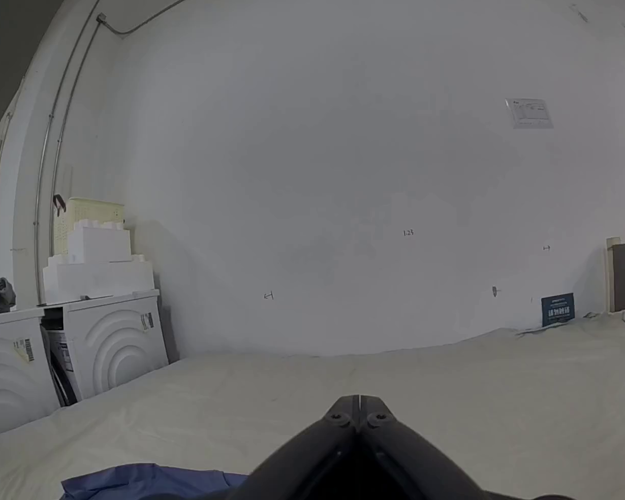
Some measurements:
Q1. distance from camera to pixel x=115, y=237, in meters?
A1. Pixel x=115, y=237 sits about 1.195 m away.

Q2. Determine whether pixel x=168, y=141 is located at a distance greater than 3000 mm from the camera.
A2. no

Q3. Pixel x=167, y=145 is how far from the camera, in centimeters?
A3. Maybe 153.7 cm.

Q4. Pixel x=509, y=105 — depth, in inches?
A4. Its depth is about 39.7 in.

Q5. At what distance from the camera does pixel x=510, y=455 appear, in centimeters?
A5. Looks like 30.6 cm.

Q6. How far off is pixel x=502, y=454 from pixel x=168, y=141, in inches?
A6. Roughly 77.0 in in a straight line.

